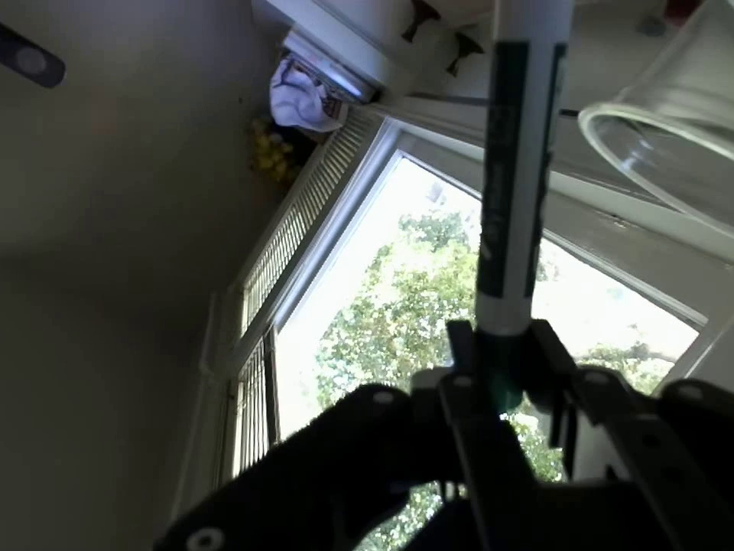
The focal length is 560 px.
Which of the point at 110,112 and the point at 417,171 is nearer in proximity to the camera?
the point at 417,171

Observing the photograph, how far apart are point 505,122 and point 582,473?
7.6 centimetres

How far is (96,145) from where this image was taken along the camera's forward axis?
202.9 cm

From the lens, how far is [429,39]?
4.649 ft

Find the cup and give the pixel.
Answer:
[719,153]

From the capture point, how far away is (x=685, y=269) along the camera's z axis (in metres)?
0.472

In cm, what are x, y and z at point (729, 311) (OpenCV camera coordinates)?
(26.1, 2.6, 38.9)

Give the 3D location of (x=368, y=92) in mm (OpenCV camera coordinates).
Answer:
(5, -518, 1600)

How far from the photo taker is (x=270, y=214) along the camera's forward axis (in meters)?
2.194

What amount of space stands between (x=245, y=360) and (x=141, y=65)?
3.697 ft

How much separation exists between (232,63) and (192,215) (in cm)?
56.9

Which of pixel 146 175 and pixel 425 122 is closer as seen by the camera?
pixel 425 122

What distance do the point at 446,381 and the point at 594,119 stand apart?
0.115m

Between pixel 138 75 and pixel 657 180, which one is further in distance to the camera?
pixel 138 75

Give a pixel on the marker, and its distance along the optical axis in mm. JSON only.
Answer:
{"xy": [519, 169], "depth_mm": 125}

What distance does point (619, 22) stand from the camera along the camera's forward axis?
841 millimetres

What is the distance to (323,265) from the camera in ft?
4.859

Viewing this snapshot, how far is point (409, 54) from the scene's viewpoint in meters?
1.426

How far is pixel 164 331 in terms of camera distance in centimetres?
223.4
